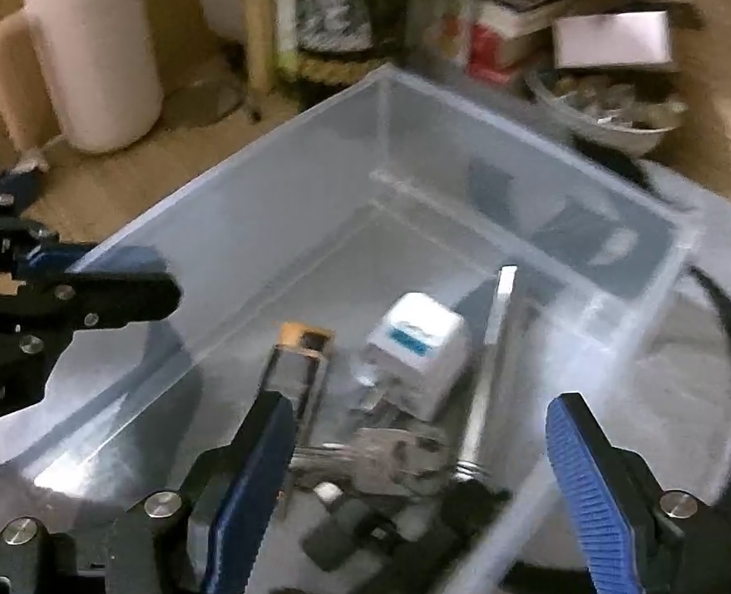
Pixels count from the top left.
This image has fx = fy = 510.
As far as I can tell, the spot at pixel x=75, y=304 is 141 mm from the camera.
From where the picture was taken, the spot at pixel x=481, y=443 is about 185 mm away.
Between the spot at pixel x=229, y=305 and the spot at pixel x=220, y=1, the nearer to the camera turns out to be the spot at pixel x=229, y=305.
